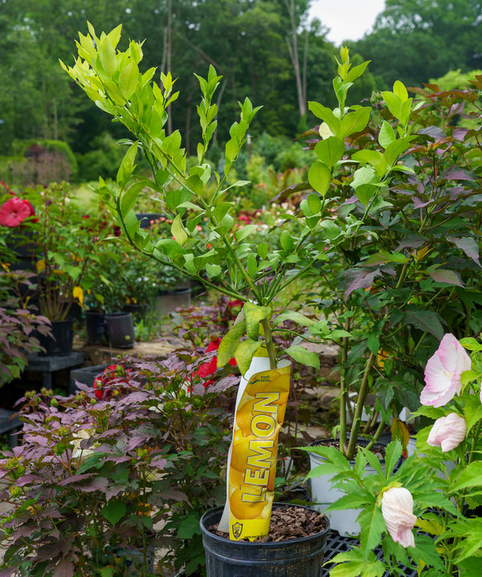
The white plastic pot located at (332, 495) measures 0.23 m across.
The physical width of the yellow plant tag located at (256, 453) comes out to 0.08 m.
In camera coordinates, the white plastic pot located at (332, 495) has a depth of 1.93 m.
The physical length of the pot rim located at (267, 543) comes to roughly 0.23 m.
